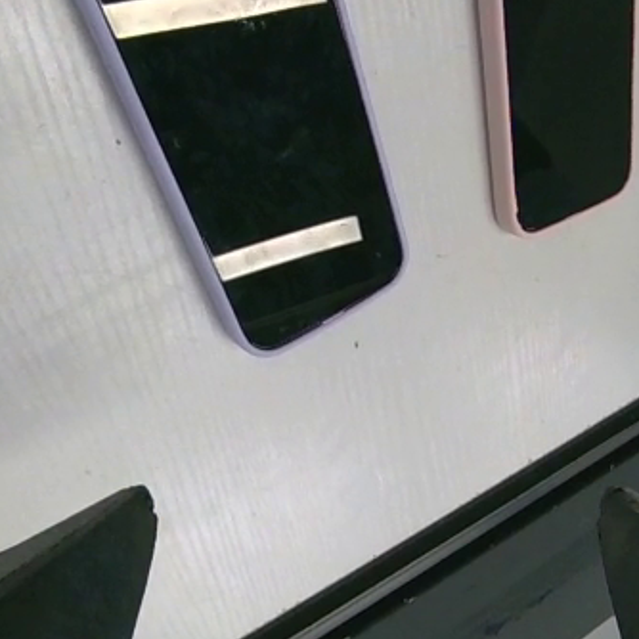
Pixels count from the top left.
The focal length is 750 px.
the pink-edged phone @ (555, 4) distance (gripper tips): 9 in
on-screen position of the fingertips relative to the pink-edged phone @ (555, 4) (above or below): below
